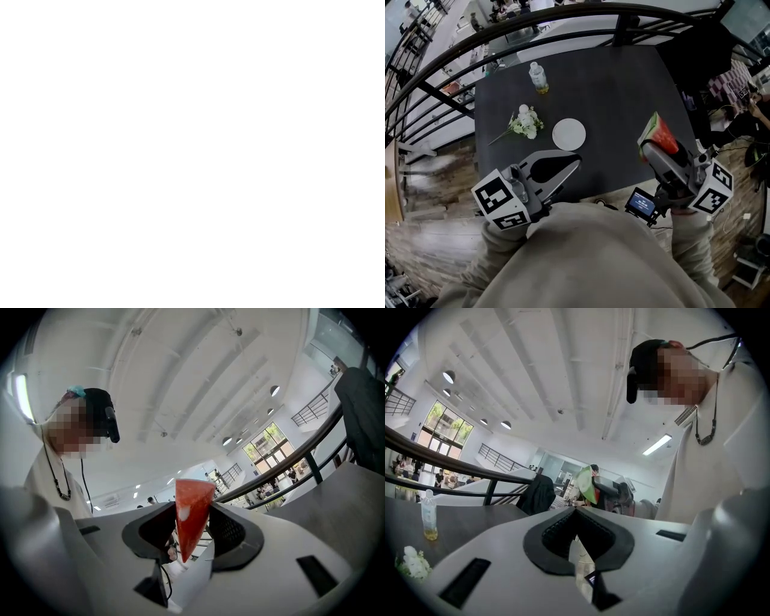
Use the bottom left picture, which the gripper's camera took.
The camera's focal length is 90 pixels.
### Check which of the wedge near (193, 518) and point (172, 376) is farther from the camera. Return JSON.
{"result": "point (172, 376)"}

### Check which of point (151, 450) and point (178, 388) is farther from the camera. Return JSON.
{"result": "point (151, 450)"}

### Check which of point (151, 468) and point (177, 426) is farther from the camera. Return JSON.
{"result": "point (177, 426)"}

### Check which of point (125, 441) and point (248, 413) is farther from the camera. Return JSON.
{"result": "point (248, 413)"}

### Any idea how far point (178, 388) is from the wedge near (193, 518), in feet? A rough figure will do. Return JSON.
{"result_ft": 10}

### Distance from point (172, 376) to point (151, 450), in feet? A rough figure will do. Return JSON.
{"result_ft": 8}

